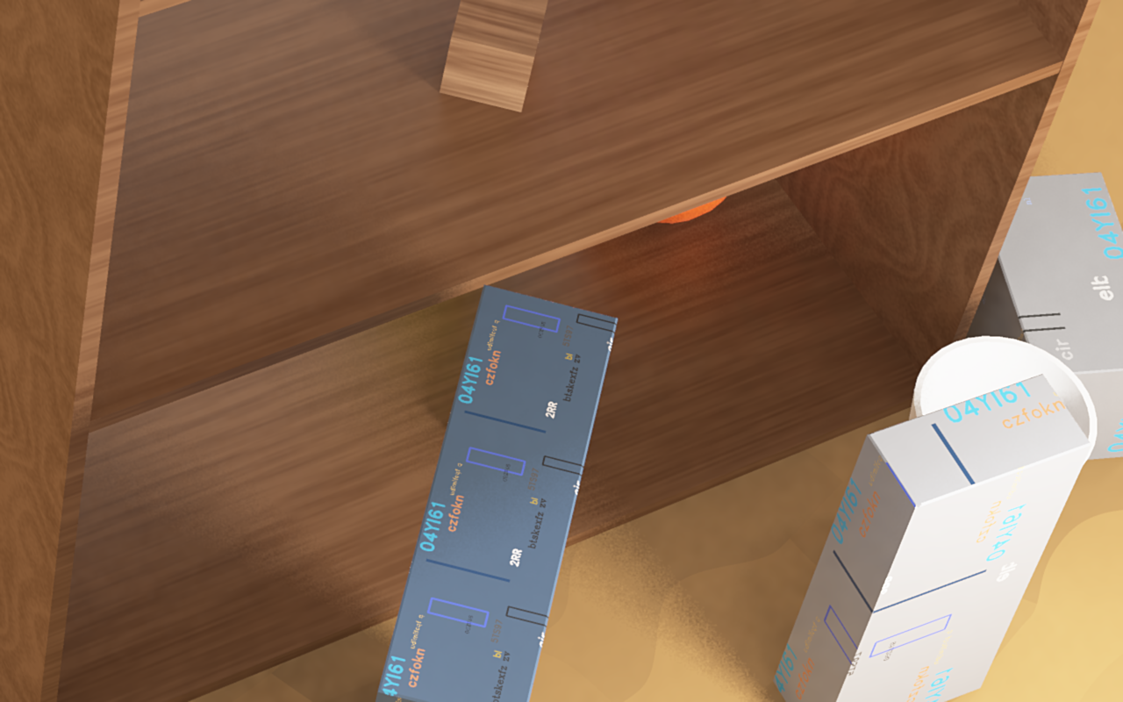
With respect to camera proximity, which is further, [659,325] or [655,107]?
[659,325]

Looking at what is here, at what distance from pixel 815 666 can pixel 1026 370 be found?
0.566 ft

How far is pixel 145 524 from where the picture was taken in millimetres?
1801

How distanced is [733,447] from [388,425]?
164mm

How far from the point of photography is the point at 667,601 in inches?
72.12

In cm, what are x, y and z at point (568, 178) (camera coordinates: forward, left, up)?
(164.6, -0.3, 7.1)

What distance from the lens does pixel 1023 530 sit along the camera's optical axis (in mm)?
1715

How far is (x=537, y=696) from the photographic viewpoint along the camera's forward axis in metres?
1.789

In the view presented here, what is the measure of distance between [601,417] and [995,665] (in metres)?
0.217

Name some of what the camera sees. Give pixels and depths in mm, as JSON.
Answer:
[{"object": "box", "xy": [933, 549], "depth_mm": 1686}]

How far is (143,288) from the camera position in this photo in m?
1.576

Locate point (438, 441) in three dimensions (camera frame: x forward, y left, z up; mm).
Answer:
(1855, 57, -42)

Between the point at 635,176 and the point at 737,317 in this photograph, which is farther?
the point at 737,317

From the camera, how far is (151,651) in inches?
69.33

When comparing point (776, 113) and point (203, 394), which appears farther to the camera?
point (203, 394)

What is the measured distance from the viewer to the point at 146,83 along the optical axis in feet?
5.380

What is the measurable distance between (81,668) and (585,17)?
359mm

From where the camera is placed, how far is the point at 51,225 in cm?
147.2
